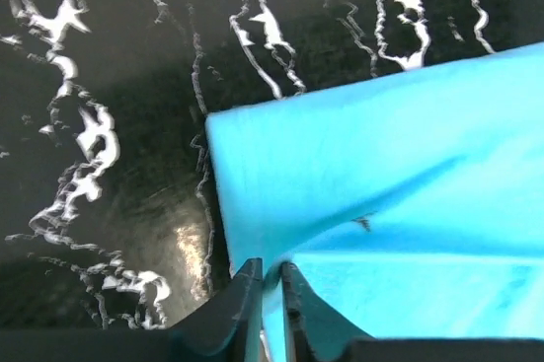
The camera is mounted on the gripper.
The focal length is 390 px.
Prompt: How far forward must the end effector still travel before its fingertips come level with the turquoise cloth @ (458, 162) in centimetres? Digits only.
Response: 5.8

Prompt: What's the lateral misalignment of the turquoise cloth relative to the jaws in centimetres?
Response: right 8.7

